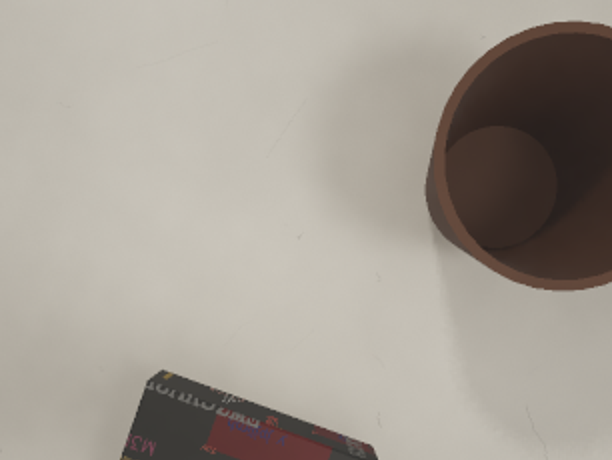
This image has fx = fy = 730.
Prompt: For this image, is the camera closer to the surface at <115, 95> or not, when compared with the surface at <441, 193>? (Y/N)
Response: N

Prompt: Camera-to-cup located at <567, 157> range? Reply in plain English.
Response: The camera sees the cup located at <567, 157> at a depth of 26.8 cm.

Prompt: What's the distance from my viewpoint to the surface at <119, 321>? Reply in plain English.
Response: The camera sees the surface at <119, 321> at a depth of 27.7 cm.

Prompt: how far is it the cup located at <567, 157> to the surface at <441, 193>
Reply in plain English.
Response: The estimated distance from the surface at <441, 193> to the cup located at <567, 157> is 8.5 cm.

Prompt: What's the camera depth reading for the surface at <455, 201>? Reply in plain English.
Response: The scene depth at the surface at <455, 201> is 27.7 cm.

